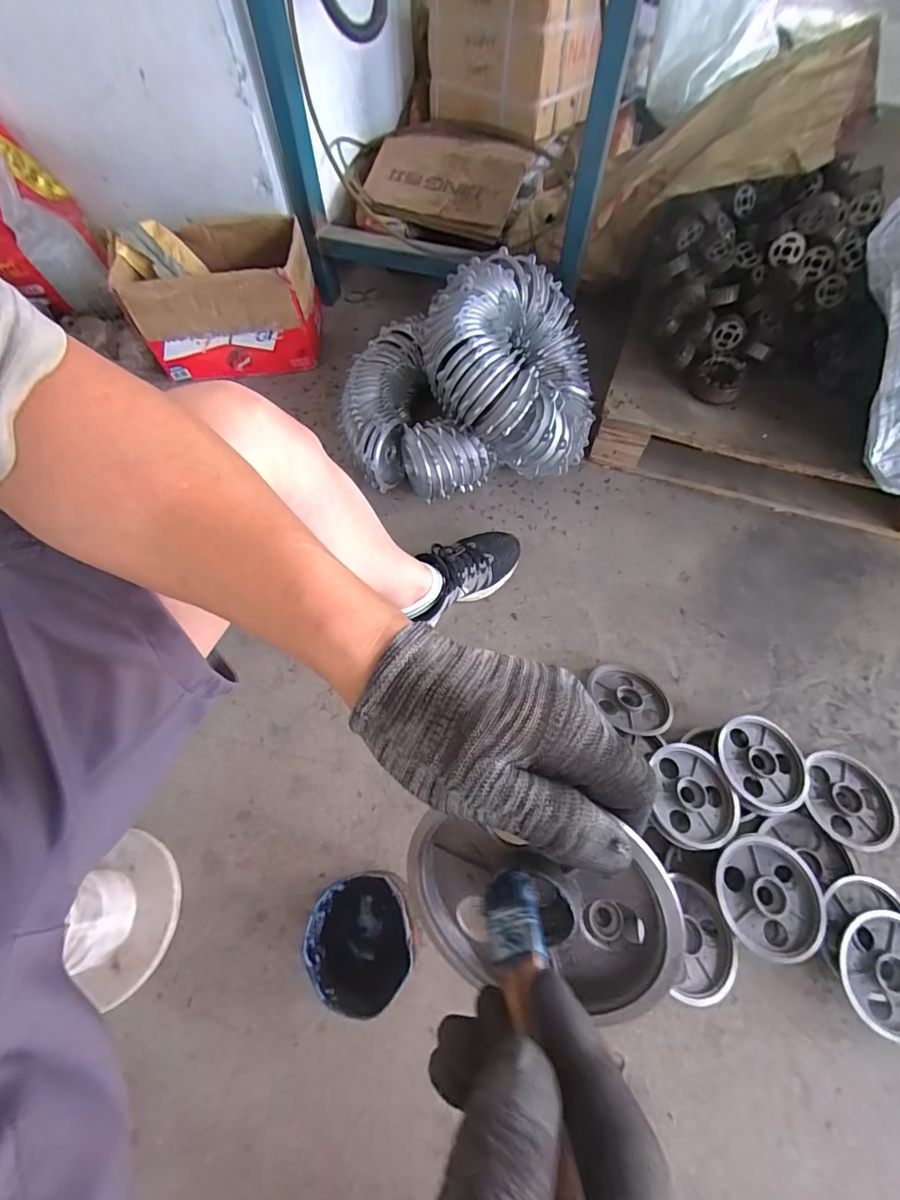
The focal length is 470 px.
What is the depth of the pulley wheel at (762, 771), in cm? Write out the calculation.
Edges: (761, 717), (761, 814)
True size ≈ 13.6 cm
Apparent size = 814 − 717 = 97 px
Depth = focal length × true size ÷ apparent size = 470 × 13.6 ÷ 97 = 65.9 cm
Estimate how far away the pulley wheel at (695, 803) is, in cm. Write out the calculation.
Edges: (693, 745), (693, 851)
True size ≈ 13.6 cm
Apparent size = 851 − 745 = 106 px
Depth = focal length × true size ÷ apparent size = 470 × 13.6 ÷ 106 = 60.3 cm
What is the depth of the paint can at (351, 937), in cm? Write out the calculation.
Edges: (363, 873), (363, 1021)
True size ≈ 17.3 cm
Apparent size = 1021 − 873 = 148 px
Depth = focal length × true size ÷ apparent size = 470 × 17.3 ÷ 148 = 54.9 cm
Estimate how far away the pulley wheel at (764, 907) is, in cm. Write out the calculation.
Edges: (770, 837), (771, 962)
True size ≈ 14.9 cm
Apparent size = √((771 − 770)² + (962 − 837)²) = 125 px
Depth = focal length × true size ÷ apparent size = 470 × 14.9 ÷ 125 = 56.0 cm
